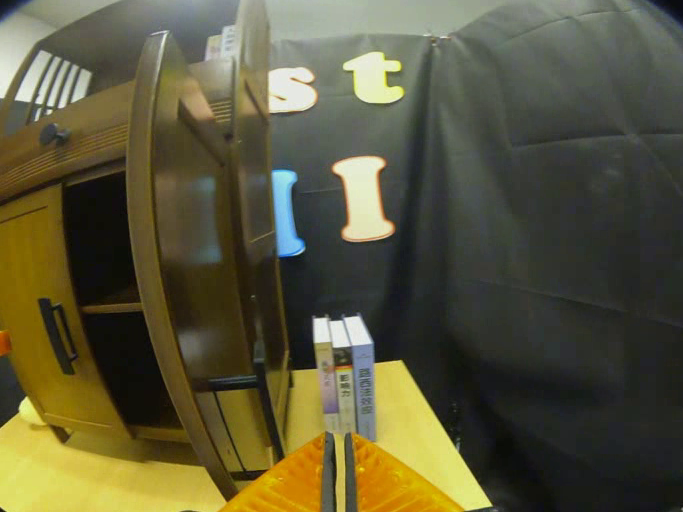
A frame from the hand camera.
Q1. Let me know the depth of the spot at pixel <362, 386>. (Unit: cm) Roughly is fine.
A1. Approx. 43cm

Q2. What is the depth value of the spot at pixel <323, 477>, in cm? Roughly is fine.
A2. Approx. 8cm

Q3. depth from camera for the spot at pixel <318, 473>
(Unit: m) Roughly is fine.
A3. Approx. 0.09m

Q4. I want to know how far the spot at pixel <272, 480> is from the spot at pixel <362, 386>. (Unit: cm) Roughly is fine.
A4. Approx. 38cm

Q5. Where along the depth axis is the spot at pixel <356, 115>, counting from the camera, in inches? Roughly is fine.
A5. Approx. 38in

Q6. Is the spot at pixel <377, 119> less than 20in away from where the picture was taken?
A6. No

